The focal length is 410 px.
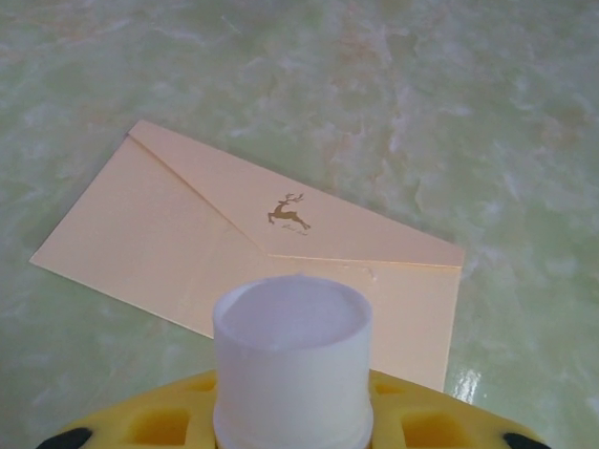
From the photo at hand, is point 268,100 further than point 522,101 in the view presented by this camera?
No

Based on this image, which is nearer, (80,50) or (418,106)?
(80,50)

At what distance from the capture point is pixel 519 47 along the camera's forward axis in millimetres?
386

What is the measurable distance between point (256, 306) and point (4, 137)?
0.25 meters

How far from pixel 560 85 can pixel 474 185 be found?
16.4 centimetres

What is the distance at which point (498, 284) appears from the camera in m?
0.25

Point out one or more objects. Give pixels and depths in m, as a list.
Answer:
- tan envelope [248, 255]: 0.228 m
- stick [291, 370]: 0.054 m

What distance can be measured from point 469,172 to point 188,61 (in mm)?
216

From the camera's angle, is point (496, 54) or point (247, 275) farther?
point (496, 54)

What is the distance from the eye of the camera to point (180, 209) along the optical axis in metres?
0.23

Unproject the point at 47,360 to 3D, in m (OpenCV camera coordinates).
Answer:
(-0.117, 0.063, 0.186)

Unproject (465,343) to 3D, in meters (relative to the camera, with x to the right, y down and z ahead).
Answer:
(0.092, 0.066, 0.230)

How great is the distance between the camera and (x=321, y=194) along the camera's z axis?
0.26 metres

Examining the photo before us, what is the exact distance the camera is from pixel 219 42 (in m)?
0.31

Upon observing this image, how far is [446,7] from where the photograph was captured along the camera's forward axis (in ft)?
1.30

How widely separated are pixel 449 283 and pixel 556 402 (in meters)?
0.08

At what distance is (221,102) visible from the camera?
0.930 feet

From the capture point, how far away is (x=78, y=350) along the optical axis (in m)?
0.19
